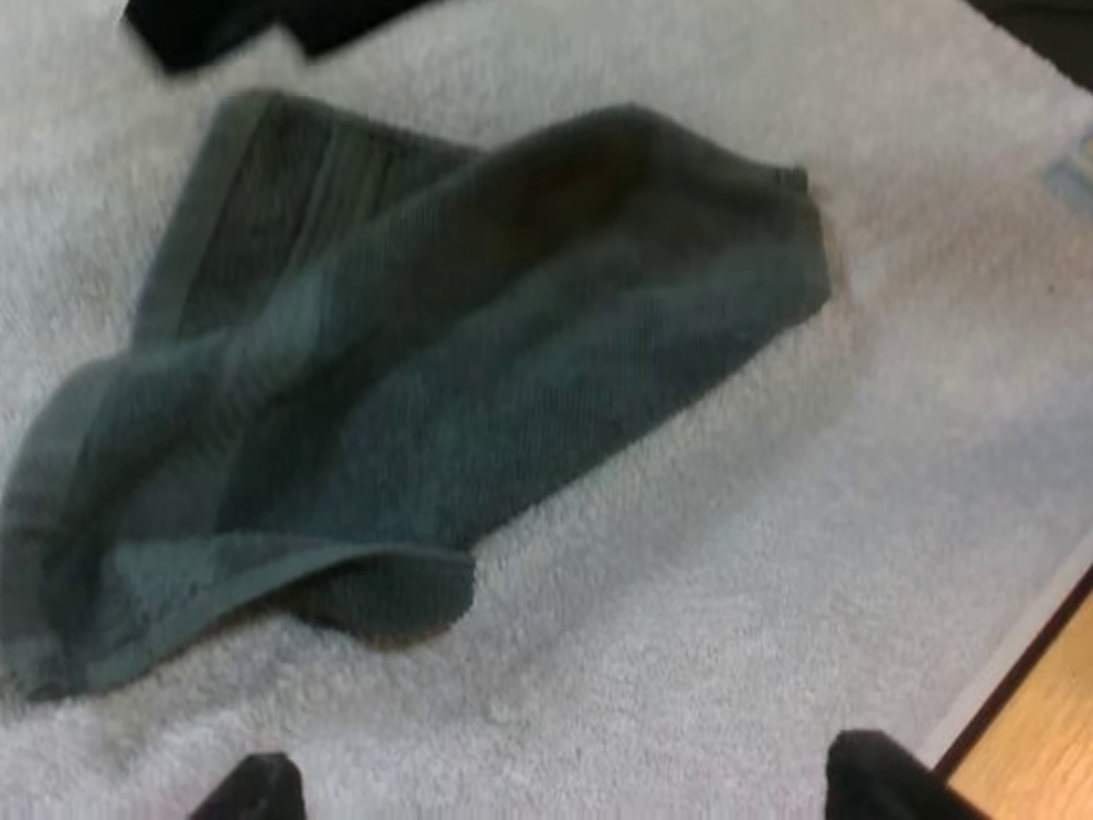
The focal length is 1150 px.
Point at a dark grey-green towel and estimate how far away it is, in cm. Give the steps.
Location: (400, 330)
Edges: (43, 413), (828, 285)
Size in pixels = √((828 - 43)² + (413 - 285)²) = 795 px
Actual size ≈ 29.6 cm
Distance = focal length · actual size / size in pixels = 1150 · 29.6 / 795 = 42.8 cm
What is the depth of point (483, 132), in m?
0.469
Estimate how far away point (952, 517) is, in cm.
41.6
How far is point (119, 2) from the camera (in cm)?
46.6
